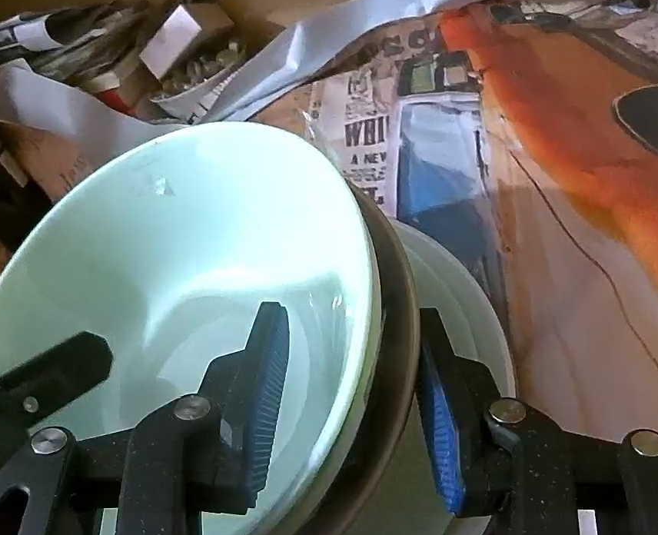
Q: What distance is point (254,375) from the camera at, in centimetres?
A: Maybe 9.4 centimetres.
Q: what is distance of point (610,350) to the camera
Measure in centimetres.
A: Roughly 15.2 centimetres.
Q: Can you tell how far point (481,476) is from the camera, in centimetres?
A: That's 7.0 centimetres.
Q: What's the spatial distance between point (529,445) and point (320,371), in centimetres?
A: That's roughly 7.8 centimetres.
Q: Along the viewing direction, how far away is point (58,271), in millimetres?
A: 165 millimetres or so.
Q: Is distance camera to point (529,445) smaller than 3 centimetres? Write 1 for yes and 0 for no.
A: 0
